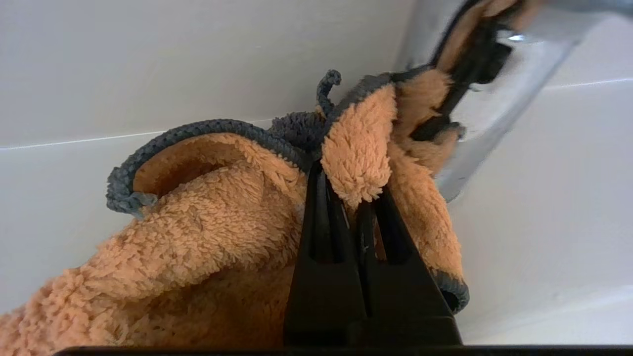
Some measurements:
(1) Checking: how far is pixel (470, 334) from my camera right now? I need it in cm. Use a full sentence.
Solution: From where the picture was taken, pixel (470, 334) is about 21.1 cm away.
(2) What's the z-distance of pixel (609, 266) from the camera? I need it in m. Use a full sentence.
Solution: The distance between the lens and pixel (609, 266) is 0.218 m.
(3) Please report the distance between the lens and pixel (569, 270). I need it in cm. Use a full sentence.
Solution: Pixel (569, 270) appears at a camera distance of 21.7 cm.
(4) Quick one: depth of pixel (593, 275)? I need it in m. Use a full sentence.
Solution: Pixel (593, 275) appears at a camera distance of 0.218 m.
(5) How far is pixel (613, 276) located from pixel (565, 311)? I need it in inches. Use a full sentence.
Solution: As the crow flies, pixel (613, 276) to pixel (565, 311) is 1.6 in.
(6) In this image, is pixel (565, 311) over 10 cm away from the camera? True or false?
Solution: True.
